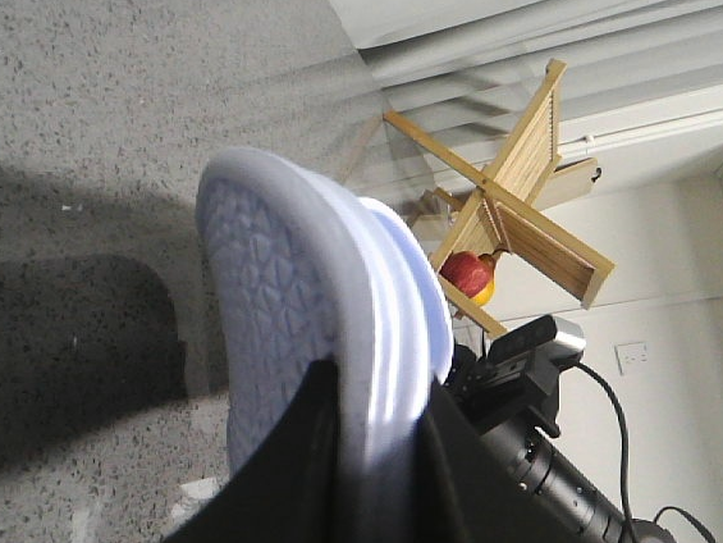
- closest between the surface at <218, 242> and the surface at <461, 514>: The surface at <461, 514>.
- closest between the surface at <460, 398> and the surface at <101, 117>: The surface at <101, 117>.
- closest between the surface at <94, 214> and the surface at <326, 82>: The surface at <94, 214>.
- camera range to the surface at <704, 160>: 1.642m.
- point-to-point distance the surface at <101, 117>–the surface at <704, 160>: 1.711m.
